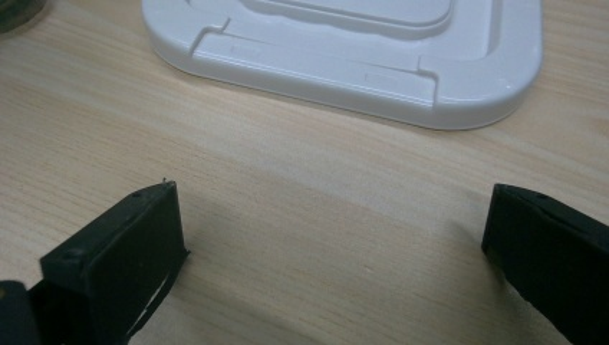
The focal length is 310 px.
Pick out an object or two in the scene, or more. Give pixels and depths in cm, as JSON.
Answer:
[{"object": "lid", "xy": [458, 86], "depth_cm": 11.0}]

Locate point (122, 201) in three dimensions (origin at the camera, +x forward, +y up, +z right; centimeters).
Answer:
(6.9, -0.7, -4.0)

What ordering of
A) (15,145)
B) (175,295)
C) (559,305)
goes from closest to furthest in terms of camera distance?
1. (559,305)
2. (175,295)
3. (15,145)

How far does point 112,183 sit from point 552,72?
0.583 feet

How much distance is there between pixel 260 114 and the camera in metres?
0.120

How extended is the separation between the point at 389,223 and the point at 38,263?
108 mm

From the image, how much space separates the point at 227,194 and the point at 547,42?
15.3 centimetres

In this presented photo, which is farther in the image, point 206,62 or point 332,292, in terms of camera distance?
point 206,62

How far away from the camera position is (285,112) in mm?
121

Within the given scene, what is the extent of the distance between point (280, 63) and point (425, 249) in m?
0.083

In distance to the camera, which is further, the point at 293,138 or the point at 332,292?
the point at 293,138

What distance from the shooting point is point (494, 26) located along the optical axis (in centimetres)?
12.9

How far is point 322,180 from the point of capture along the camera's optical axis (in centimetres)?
10.7

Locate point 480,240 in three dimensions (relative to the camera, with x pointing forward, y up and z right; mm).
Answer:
(97, -22, 55)

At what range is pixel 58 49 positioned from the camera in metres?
0.138

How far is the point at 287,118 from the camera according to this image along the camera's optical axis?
0.392ft

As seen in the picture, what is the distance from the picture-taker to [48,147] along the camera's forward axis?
0.114 m

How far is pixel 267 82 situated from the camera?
0.121 meters
